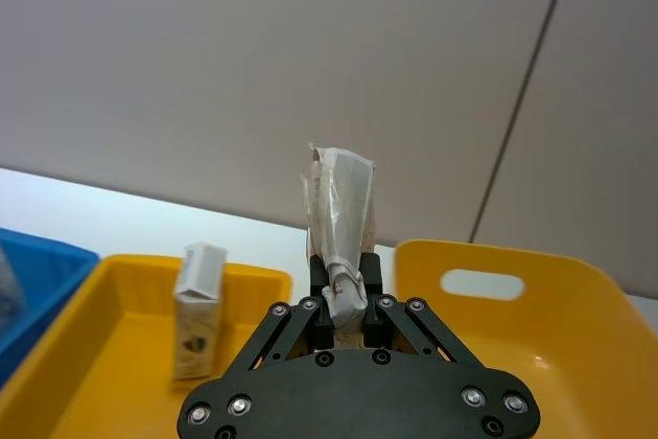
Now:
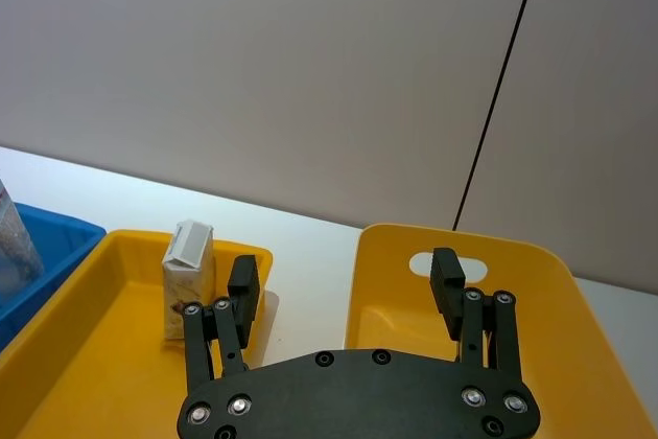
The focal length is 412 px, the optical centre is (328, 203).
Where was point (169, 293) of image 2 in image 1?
[181, 328]
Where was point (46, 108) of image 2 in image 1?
[22, 119]
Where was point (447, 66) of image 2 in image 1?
[471, 70]
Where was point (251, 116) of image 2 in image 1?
[255, 125]
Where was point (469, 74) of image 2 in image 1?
[494, 78]
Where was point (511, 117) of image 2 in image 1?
[536, 123]
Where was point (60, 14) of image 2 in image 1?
[39, 14]
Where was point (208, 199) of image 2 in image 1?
[206, 215]
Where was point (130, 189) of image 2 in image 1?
[119, 207]
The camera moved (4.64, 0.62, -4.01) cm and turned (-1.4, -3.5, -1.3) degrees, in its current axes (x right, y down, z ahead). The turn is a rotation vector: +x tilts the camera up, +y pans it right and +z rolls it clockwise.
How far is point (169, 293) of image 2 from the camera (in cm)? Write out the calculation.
Same point in image 1: (181, 328)
Lens distortion: small
With the camera's turn undone = (181, 328) rotated by (1.4, 3.5, 1.3) degrees = (207, 312)
Parallax in x = 207 - 169 = 38 px
Pixels from centre = 207 - 328 = -121 px
Depth = (focal length * move right - pixels from centre * move ahead) / parallax = (412 * 4.64 - (-121) * (-4.01)) / 38 = (1911.68 - 485.21) / 38 = 1426.47 / 38 = 37.5 cm
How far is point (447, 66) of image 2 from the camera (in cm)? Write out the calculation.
Same point in image 1: (471, 70)
Lens distortion: small
With the camera's turn undone = (471, 70) rotated by (1.4, 3.5, 1.3) degrees = (504, 59)
Parallax in x = 504 - 447 = 57 px
Pixels from centre = 504 - 328 = 176 px
Depth = (focal length * move right - pixels from centre * move ahead) / parallax = (412 * 4.64 - 176 * (-4.01)) / 57 = (1911.68 - (-705.76)) / 57 = 2617.44 / 57 = 45.9 cm
